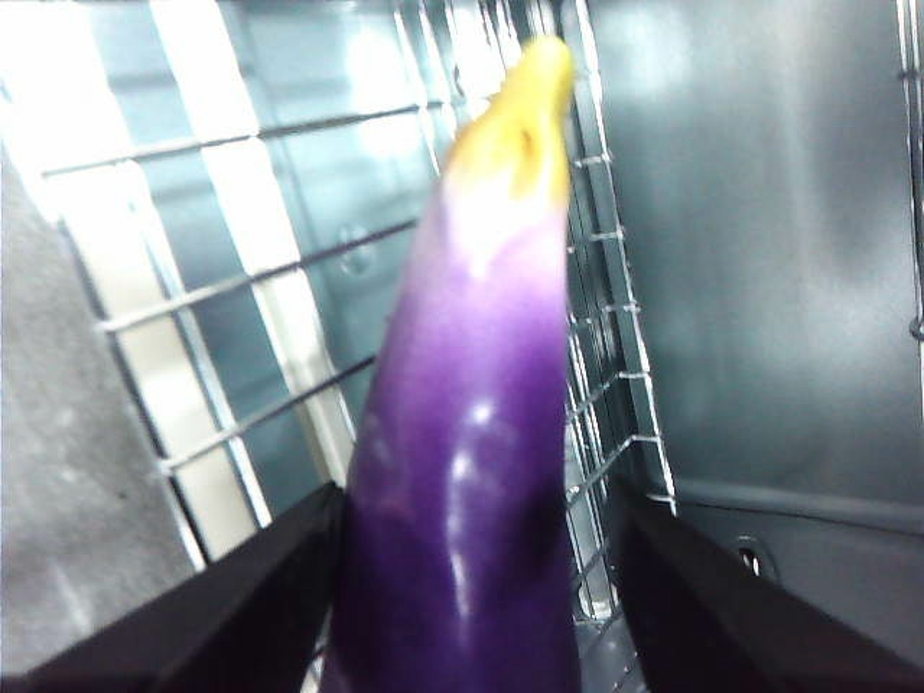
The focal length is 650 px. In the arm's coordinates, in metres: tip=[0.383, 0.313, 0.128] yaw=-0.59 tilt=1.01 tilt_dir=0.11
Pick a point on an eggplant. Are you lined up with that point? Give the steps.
Eggplant: at (454, 592)
Spot straight below the gripper: (478, 501)
Error right in the image ≈ -0.019 m
Error up in the image ≈ -0.013 m
Image right, in the arm's axes = (cos(yaw), sin(yaw)) = (cos(-0.59), sin(-0.59)) = (0.831, -0.556)
Image up, in the arm's axes = (-sin(yaw), cos(yaw)) = (0.556, 0.831)
Move = error right * image right + error up * image up = -0.019 * (0.831, -0.556) + (-0.013) * (0.556, 0.831) = (-0.023, 0.000) m
Goal = tip + move = (0.383, 0.313) + (-0.023, 0.000) = (0.360, 0.313) m
Distance to move = sqrt((-0.023)^2 + 0.000^2) = 0.023 m
Lined up (within 0.02 m)? 0.023 >= 0.02, so no
